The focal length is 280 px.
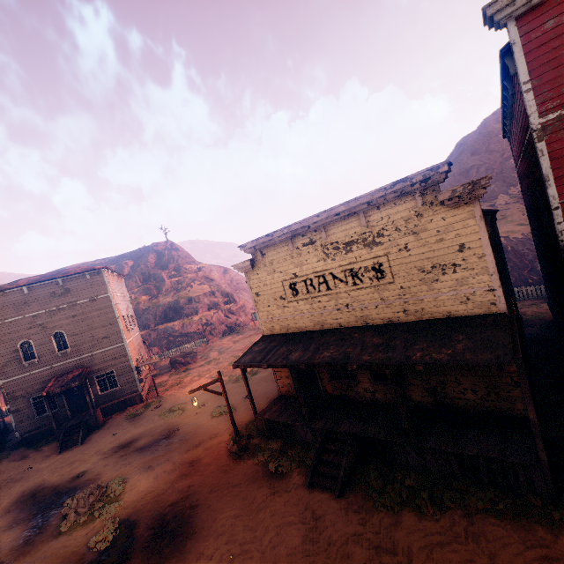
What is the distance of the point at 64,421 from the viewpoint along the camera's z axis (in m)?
20.5

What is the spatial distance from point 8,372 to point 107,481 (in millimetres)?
13143

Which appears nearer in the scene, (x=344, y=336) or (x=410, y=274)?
(x=410, y=274)

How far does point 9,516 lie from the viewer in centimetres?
1240

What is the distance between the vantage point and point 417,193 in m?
8.87

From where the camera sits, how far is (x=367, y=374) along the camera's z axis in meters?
11.3

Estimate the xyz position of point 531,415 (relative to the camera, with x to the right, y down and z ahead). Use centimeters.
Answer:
(600, 321, 678)

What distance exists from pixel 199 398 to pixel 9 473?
11067mm

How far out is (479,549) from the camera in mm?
6309

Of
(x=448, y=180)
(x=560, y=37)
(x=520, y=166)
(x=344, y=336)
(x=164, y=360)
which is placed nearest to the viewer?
(x=560, y=37)

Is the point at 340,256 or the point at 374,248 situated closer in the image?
the point at 374,248

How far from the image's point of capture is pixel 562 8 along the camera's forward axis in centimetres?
648

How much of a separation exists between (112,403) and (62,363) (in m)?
4.64

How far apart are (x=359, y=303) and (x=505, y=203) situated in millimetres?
35456

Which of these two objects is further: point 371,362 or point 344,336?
point 344,336

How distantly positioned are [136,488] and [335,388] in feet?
31.1

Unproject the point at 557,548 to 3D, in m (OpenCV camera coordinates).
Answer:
(5.79, 5.61, 5.93)

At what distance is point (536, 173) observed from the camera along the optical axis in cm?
846

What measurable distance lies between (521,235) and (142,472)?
34366 mm

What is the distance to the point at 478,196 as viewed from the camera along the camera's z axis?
26.1 feet

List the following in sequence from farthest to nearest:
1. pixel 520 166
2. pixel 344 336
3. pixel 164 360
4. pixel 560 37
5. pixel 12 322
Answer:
pixel 164 360
pixel 12 322
pixel 520 166
pixel 344 336
pixel 560 37

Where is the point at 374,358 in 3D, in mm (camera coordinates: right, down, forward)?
(2863, 2369, 8766)

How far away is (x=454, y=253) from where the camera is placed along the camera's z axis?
8.68m
